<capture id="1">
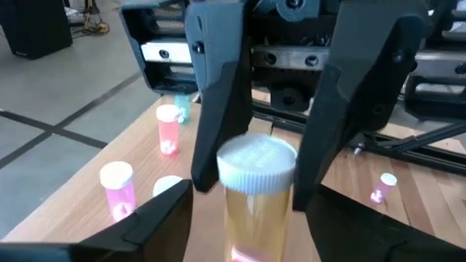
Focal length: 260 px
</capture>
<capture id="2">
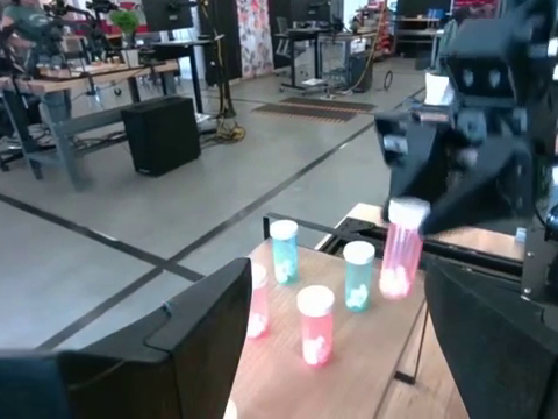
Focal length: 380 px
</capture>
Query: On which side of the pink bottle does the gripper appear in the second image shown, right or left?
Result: left
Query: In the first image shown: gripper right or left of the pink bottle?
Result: right
